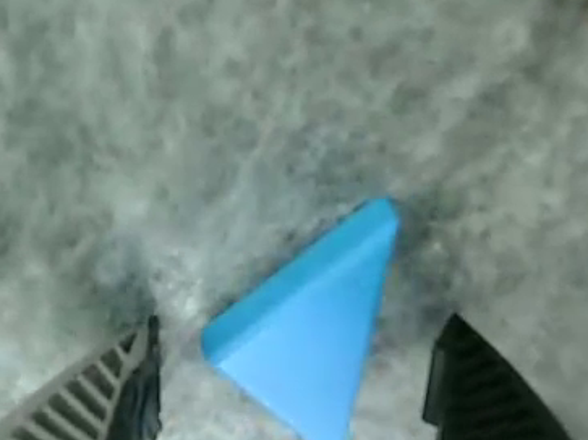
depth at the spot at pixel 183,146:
0.096 metres
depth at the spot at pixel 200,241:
0.105 metres
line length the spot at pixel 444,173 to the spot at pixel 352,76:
0.022 metres
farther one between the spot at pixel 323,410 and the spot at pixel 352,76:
the spot at pixel 323,410
